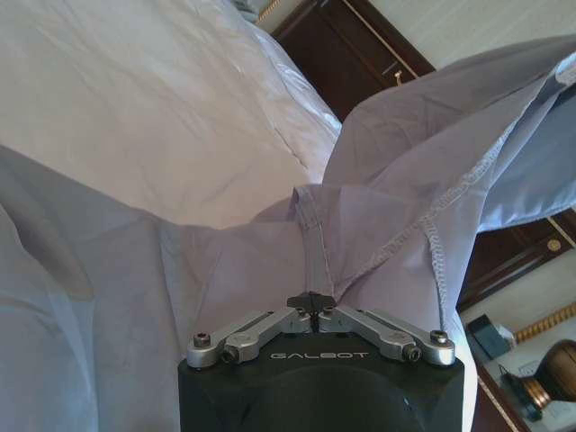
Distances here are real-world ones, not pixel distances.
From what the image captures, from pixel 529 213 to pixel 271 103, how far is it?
2.280ft

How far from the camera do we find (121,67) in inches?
16.77

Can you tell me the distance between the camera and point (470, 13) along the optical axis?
1.749 metres

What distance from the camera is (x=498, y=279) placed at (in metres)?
1.549

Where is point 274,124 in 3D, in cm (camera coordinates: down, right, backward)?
(-23.0, -3.8, -85.1)

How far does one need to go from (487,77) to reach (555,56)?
0.050 meters

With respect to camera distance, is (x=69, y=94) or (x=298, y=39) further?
(x=298, y=39)

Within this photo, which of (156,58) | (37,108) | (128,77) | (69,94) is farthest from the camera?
(156,58)

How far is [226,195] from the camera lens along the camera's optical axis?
1.404 ft

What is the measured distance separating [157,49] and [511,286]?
1648mm

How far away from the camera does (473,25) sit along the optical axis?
1738 millimetres

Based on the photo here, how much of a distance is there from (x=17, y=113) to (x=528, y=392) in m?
1.662

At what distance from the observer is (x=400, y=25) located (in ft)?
6.240

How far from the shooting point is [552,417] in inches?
52.22

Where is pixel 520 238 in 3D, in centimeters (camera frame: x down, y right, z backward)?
(7.7, 99.6, -152.2)

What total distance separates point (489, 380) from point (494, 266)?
60.7cm

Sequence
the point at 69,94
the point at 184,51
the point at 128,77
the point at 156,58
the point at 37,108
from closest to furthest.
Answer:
the point at 37,108, the point at 69,94, the point at 128,77, the point at 156,58, the point at 184,51

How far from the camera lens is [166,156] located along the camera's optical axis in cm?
37.5

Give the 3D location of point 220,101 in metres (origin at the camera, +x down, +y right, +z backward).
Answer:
(-0.211, -0.123, -0.625)

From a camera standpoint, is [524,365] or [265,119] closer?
[265,119]

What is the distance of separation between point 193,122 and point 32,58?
204 millimetres

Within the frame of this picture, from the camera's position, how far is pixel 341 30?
200.5cm

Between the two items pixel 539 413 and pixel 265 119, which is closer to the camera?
pixel 265 119
